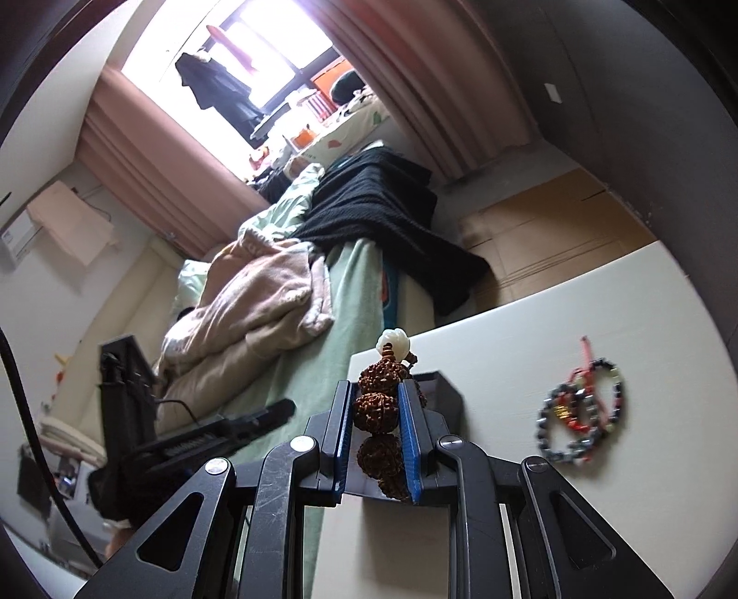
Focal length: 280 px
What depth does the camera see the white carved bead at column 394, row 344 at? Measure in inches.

roughly 5.9 in

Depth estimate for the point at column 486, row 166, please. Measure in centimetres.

roughly 131.5 cm

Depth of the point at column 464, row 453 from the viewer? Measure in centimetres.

roughly 7.1 cm

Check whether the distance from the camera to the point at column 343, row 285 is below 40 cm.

no

